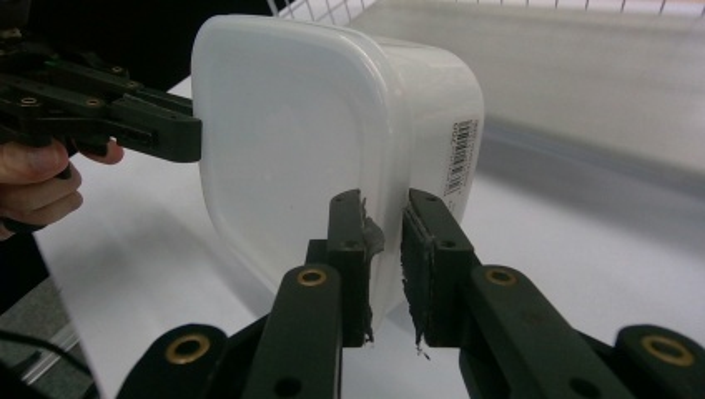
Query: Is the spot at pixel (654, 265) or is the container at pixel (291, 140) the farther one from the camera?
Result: That's the spot at pixel (654, 265).
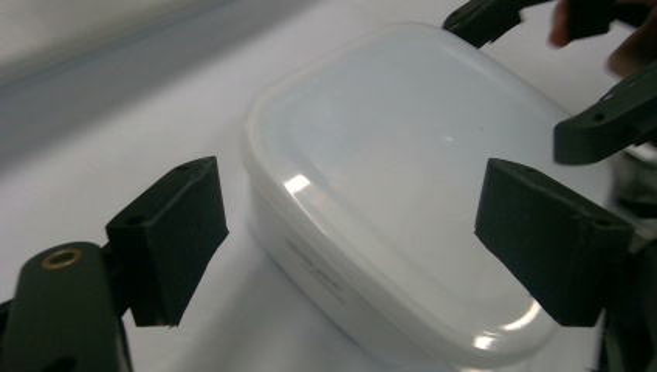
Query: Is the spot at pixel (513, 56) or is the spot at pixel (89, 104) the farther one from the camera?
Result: That's the spot at pixel (513, 56).
